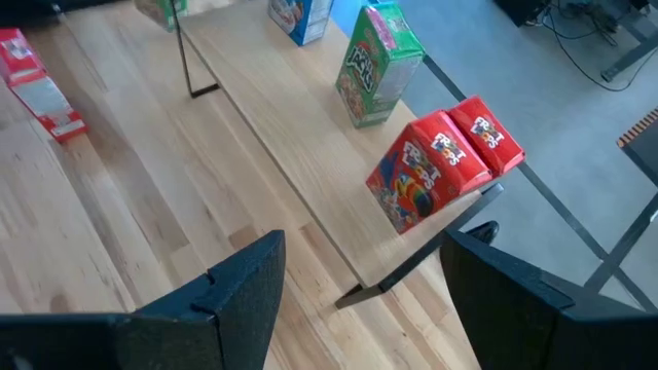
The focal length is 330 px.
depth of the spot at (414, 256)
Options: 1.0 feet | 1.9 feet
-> 1.0 feet
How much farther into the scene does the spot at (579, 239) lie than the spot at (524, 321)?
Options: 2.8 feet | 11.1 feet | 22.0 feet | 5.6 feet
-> 5.6 feet
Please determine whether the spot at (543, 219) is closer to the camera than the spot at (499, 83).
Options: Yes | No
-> Yes
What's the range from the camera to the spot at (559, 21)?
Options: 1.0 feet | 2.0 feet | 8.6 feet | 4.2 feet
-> 8.6 feet
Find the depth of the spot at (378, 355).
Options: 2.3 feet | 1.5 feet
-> 1.5 feet
